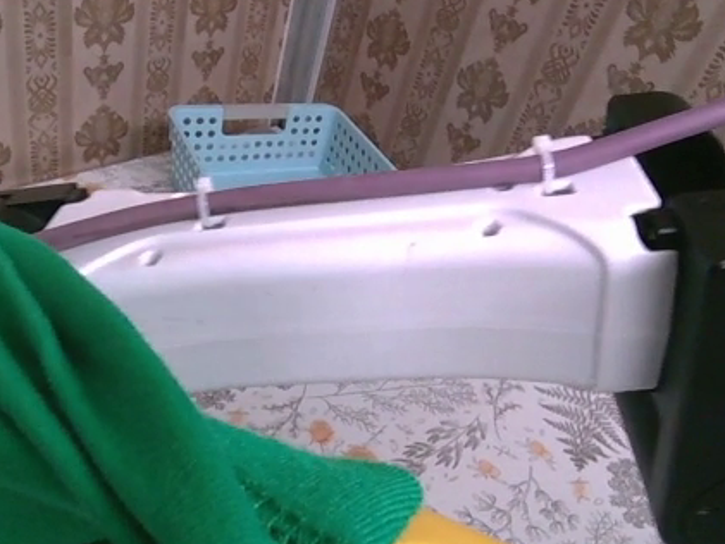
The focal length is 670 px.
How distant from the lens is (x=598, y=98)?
674 mm

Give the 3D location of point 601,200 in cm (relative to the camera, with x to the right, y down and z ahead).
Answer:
(6.3, -1.9, 18.2)

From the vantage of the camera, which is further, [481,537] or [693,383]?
[693,383]

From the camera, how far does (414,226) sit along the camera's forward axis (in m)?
0.184

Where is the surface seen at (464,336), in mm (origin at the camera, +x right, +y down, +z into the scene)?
(28, 18, 192)

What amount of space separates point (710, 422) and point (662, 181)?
3.04 inches

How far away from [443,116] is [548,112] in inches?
5.15

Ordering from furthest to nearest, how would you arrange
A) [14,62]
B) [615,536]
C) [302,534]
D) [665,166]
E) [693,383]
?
[14,62] → [615,536] → [665,166] → [693,383] → [302,534]

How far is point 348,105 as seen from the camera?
88.6 cm

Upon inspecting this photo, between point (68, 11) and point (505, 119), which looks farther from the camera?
point (505, 119)

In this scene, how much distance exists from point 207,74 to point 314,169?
17.5 cm

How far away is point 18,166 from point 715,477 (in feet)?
2.256

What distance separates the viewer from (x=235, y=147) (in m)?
0.752

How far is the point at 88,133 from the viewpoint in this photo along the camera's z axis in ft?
2.361

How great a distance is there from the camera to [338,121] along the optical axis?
78.6 cm

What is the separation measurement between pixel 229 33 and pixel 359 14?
0.161m

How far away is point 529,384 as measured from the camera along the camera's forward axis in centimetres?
63.4

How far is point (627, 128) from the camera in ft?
0.684

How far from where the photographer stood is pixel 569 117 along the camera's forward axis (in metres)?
0.699

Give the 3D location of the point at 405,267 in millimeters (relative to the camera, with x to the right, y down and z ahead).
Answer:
(11, -1, 180)

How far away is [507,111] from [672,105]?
0.543 metres

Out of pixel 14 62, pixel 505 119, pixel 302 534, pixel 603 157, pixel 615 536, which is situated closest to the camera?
pixel 302 534

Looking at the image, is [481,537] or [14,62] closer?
[481,537]
